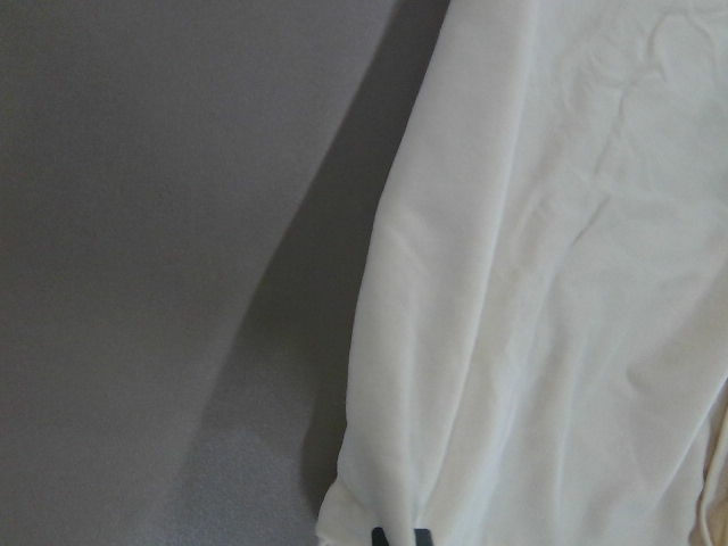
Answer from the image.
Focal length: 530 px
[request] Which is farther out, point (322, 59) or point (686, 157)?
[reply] Point (686, 157).
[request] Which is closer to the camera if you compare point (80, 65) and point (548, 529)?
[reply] Point (80, 65).
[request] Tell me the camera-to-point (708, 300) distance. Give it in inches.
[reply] 9.7 inches.
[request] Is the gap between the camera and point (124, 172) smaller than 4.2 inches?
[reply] No.
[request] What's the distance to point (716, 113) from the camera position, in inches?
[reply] 9.6 inches.
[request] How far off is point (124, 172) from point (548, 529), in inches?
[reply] 8.7 inches.
